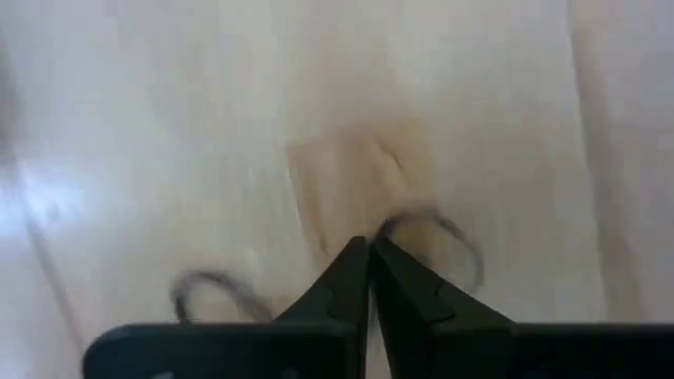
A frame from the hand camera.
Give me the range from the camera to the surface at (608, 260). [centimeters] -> 9 centimeters
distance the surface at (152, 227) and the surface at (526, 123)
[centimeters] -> 11 centimeters
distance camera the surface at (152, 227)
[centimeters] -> 11 centimeters
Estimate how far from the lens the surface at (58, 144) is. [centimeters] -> 11 centimeters
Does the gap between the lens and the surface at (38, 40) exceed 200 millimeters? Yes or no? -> no
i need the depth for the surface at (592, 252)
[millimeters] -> 90 millimeters
